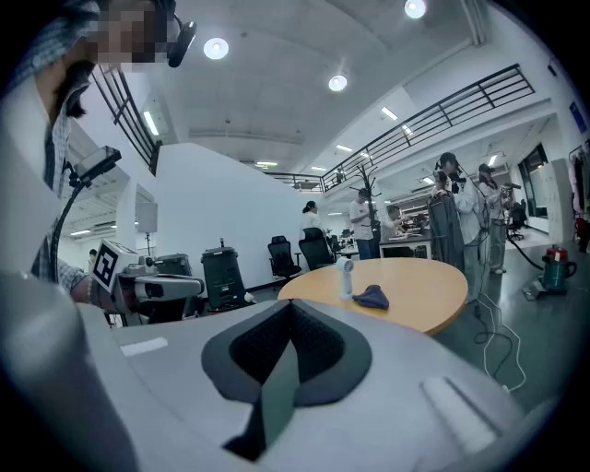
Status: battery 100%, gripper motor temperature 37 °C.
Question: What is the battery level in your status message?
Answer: 100%.

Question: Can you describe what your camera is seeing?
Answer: A fisheye view of a large, bright indoor workspace with a round table holding a small white device and a dark cloth item, several people standing in the background, office chairs, and an upper level with black railings.

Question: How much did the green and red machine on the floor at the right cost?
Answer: I can't tell its price from a photo.

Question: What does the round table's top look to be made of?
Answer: Wood, or a wood-look laminate.

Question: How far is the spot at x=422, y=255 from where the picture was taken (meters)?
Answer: Around 2.1 m.

